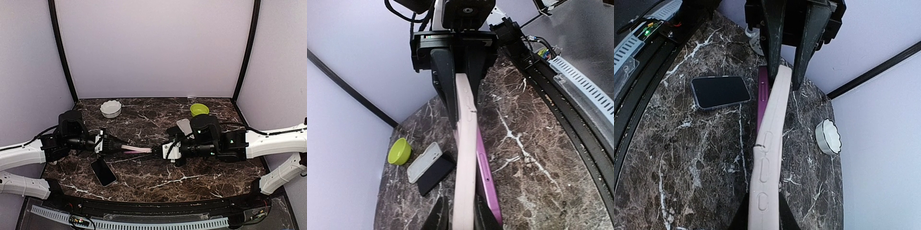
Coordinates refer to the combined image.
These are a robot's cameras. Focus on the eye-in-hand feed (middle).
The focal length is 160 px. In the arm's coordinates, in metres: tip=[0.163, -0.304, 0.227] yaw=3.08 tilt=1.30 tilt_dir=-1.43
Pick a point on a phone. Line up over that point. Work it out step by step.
Phone: at (489, 177)
Going straight down, the gripper lands at: (539, 222)
Gap right in the image ≈ 0.019 m (as if seen from straight overhead; perspective puts the point's pixel left of the landing spot)
Gap up in the image ≈ 0.013 m
Image right, in the arm's axes = (cos(yaw), sin(yaw)) = (cos(3.08), sin(3.08)) = (-0.998, 0.062)
Image up, in the arm's axes = (-sin(yaw), cos(yaw)) = (-0.062, -0.998)
Move = gap right × image right + gap up × image up = 0.019 × (-0.998, 0.062) + 0.013 × (-0.062, -0.998) = (-0.020, -0.012) m
New position = tip + move = (0.163, -0.304) + (-0.020, -0.012) = (0.143, -0.316) m
Distance to move = √((-0.020)² + (-0.012)²) = 0.023 m
Lined up before moving (within 0.02 m)? 0.023 ≥ 0.02, so no
